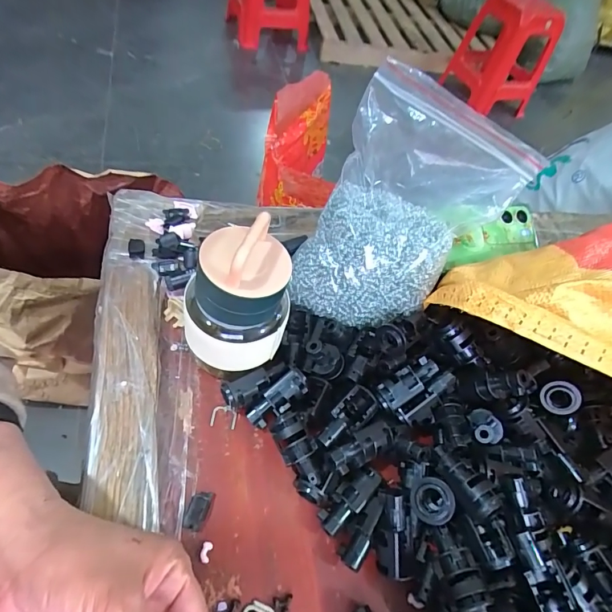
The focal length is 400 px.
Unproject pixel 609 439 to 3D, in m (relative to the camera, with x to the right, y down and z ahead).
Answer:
(0.241, 0.106, 0.318)

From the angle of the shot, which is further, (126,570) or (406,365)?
(406,365)

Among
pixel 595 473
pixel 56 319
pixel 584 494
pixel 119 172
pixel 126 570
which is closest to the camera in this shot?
pixel 126 570

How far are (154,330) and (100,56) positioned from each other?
225.3 cm

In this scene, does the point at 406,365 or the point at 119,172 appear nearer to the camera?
the point at 406,365

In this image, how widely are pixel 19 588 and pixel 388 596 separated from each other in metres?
0.215

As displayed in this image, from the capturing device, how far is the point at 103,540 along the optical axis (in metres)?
0.192

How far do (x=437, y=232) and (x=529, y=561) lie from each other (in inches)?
9.26

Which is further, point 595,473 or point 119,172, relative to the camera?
point 119,172

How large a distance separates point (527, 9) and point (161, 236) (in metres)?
2.158

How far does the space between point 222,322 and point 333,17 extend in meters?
2.760

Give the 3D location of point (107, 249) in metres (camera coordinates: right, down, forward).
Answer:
(-0.180, -0.051, 0.362)

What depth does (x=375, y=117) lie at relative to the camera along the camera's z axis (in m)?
0.300

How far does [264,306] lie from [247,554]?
16.5cm

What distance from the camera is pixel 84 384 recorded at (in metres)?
0.869

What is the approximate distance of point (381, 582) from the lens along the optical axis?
0.272 metres

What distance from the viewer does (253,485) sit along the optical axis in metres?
0.289

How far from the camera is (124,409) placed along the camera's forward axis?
0.938 feet

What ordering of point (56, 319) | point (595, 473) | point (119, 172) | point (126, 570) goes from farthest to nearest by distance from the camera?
point (119, 172)
point (56, 319)
point (595, 473)
point (126, 570)

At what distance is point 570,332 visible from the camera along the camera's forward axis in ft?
0.858

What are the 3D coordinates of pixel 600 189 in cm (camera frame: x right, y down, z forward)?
(57.7, -22.8, 78.2)

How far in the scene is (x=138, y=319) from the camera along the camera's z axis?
0.326 metres

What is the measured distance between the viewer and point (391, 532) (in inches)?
10.15
